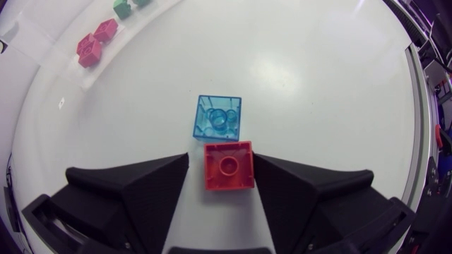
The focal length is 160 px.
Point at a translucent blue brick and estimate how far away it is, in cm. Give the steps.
Pixel: (217, 120)
Edges: (215, 142), (218, 96)
Size in the image = sqrt((218 - 215)**2 + (142 - 96)**2) = 46 px
Physical size ~ 3.3 cm
Distance from the camera = focal length * physical size / size in the image = 160 * 3.3 / 46 = 11.5 cm
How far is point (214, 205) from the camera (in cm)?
11.2
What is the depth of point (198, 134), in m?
0.110
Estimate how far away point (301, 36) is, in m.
0.158
